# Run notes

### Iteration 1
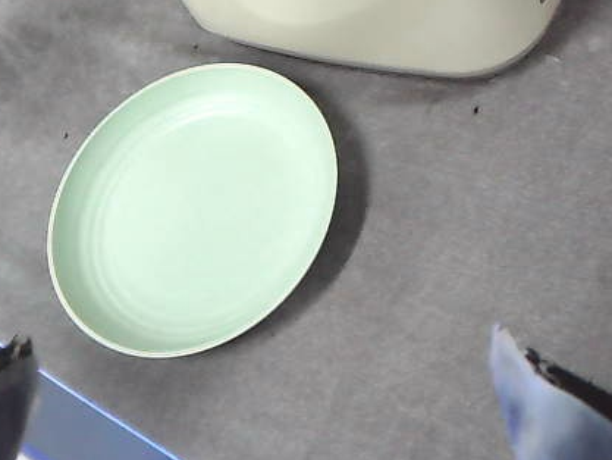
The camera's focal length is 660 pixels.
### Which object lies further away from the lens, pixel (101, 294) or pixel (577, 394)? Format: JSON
{"value": "pixel (101, 294)"}


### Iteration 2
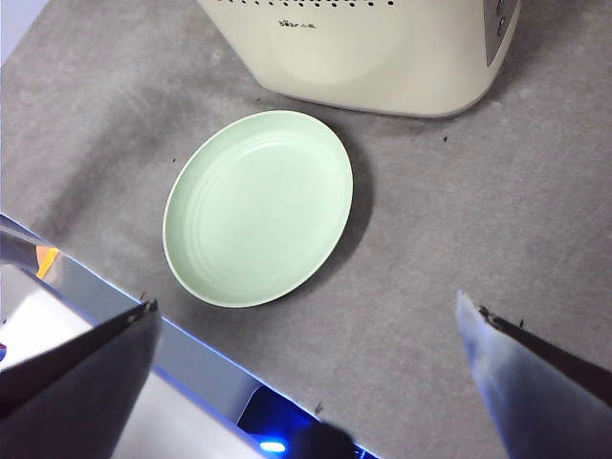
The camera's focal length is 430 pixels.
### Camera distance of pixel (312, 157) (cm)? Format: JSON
{"value_cm": 41.5}

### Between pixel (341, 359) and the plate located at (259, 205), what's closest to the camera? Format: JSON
{"value": "pixel (341, 359)"}

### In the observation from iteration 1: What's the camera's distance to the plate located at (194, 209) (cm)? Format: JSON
{"value_cm": 42.7}


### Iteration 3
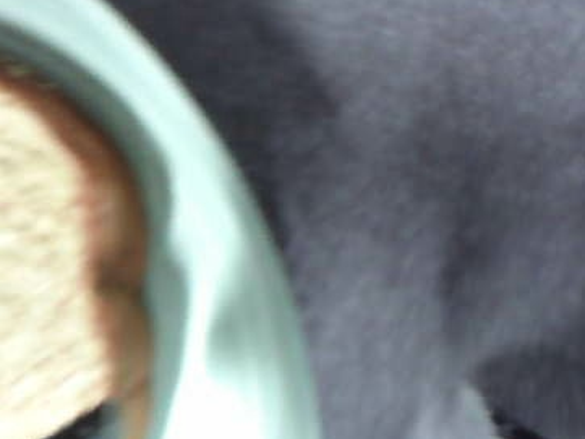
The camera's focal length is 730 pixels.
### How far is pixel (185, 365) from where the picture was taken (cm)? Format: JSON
{"value_cm": 15.2}


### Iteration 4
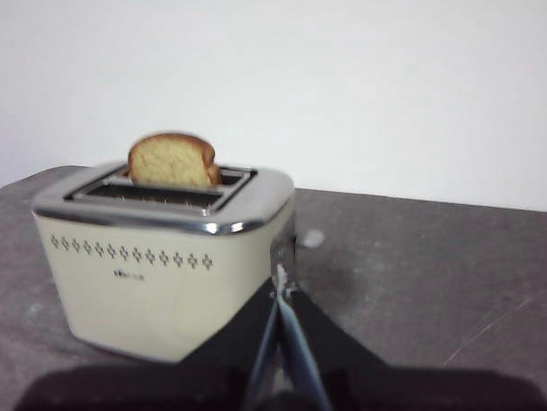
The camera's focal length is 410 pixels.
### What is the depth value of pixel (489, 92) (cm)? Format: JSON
{"value_cm": 66.9}

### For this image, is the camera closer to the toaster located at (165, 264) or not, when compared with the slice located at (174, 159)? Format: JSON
{"value": true}

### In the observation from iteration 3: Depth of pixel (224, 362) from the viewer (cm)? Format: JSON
{"value_cm": 14.8}

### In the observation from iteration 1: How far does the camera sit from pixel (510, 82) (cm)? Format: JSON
{"value_cm": 39.6}

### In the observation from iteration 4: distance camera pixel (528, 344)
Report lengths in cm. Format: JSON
{"value_cm": 44.1}

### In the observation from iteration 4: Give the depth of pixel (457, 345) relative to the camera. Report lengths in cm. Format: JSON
{"value_cm": 44.5}

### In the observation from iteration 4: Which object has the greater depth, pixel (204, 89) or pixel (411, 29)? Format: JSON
{"value": "pixel (204, 89)"}

